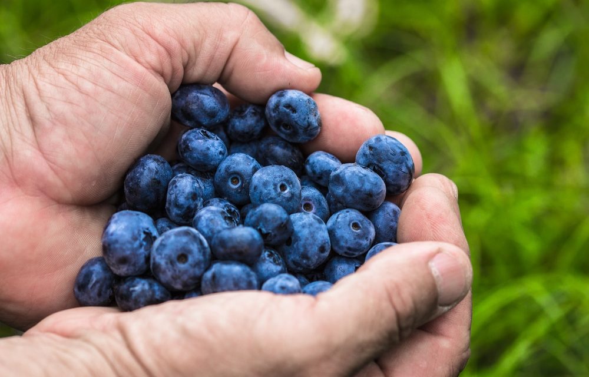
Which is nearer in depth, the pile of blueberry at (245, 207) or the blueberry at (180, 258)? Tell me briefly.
Closer: the blueberry
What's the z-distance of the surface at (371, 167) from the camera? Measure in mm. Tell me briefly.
Maybe 251 millimetres.
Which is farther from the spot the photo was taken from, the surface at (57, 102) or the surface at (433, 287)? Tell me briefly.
The surface at (57, 102), it's more distant.
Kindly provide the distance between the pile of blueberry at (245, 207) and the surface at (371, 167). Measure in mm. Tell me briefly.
My estimate is 40 millimetres.
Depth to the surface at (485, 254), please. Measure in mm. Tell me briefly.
340 millimetres from the camera.
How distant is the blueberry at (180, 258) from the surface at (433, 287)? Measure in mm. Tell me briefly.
approx 66 millimetres
